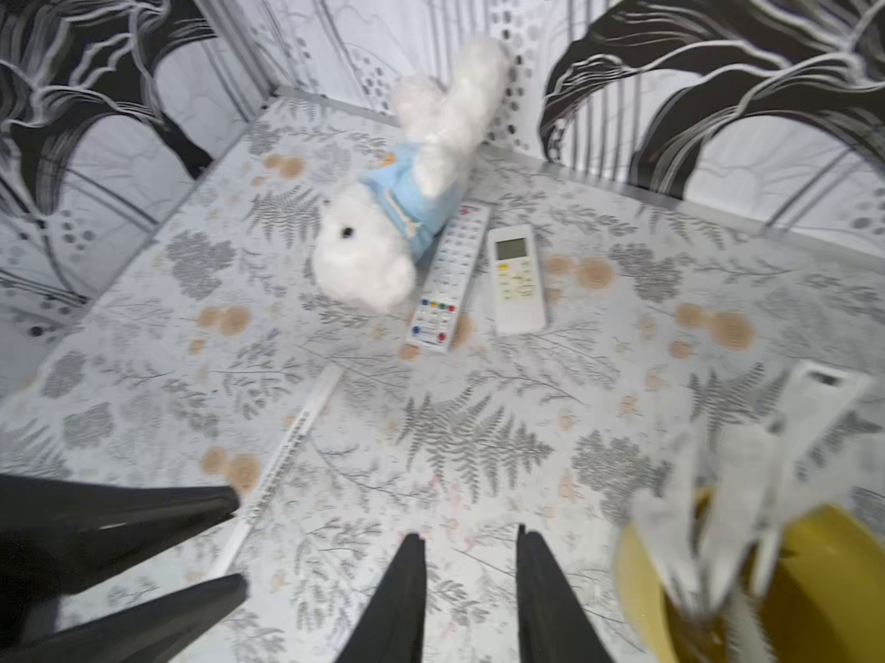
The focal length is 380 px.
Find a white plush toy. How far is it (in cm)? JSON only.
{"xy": [388, 212], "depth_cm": 39.0}
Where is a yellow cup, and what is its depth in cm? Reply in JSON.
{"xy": [845, 622], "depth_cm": 20.8}
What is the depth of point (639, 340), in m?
0.393
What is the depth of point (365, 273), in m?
0.382
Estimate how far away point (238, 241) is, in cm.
52.6
